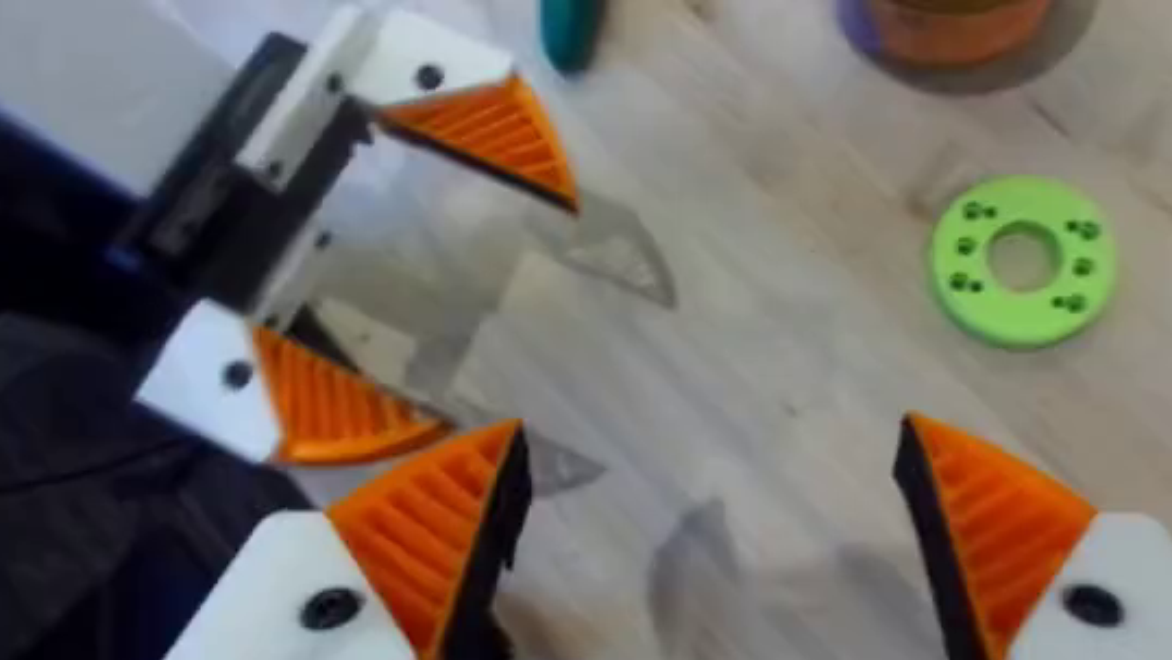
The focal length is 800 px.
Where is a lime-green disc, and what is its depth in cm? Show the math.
Pixel: (1020, 319)
Edges: (931, 262), (1116, 262)
Size in the image = 1116 - 931 = 185 px
True size ≈ 8.8 cm
Distance = focal length × true size / size in the image = 800 × 8.8 / 185 = 38.1 cm
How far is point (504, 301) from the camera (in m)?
0.46
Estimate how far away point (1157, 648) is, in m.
0.11
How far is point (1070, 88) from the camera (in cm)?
42.3
